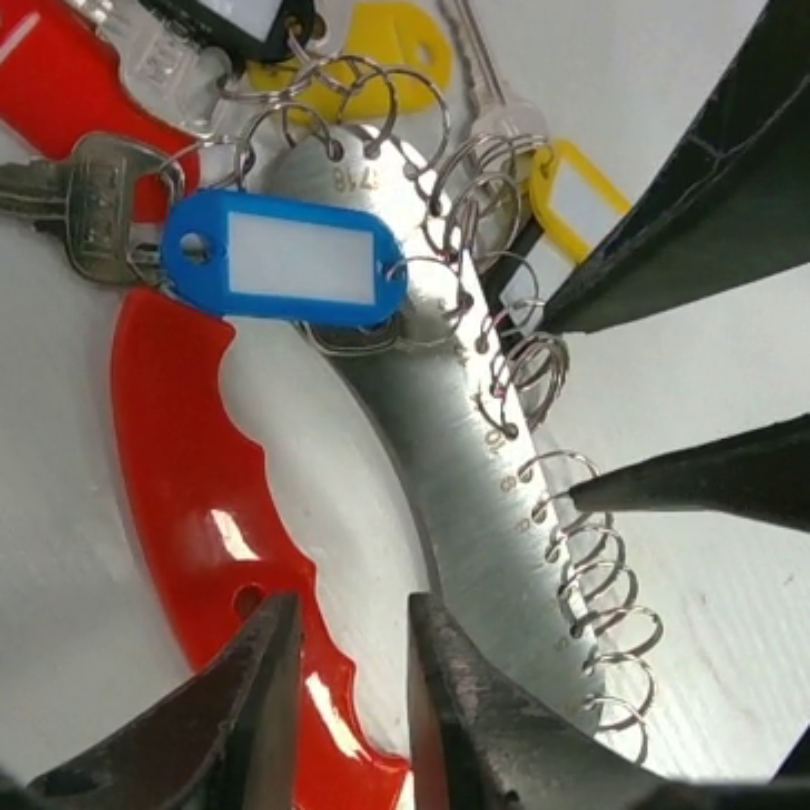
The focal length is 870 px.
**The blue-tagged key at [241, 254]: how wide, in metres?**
0.021 metres

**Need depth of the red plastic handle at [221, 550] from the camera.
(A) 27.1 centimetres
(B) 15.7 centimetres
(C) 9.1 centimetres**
B

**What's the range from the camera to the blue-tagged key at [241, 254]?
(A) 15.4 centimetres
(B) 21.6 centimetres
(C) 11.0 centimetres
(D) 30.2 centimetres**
A

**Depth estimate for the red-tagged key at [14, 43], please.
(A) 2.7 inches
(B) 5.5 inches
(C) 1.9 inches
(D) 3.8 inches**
B

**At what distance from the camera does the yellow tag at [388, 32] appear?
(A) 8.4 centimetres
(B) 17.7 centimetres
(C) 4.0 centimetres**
B

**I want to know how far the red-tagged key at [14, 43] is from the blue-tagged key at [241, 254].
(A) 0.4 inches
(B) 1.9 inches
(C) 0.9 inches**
B

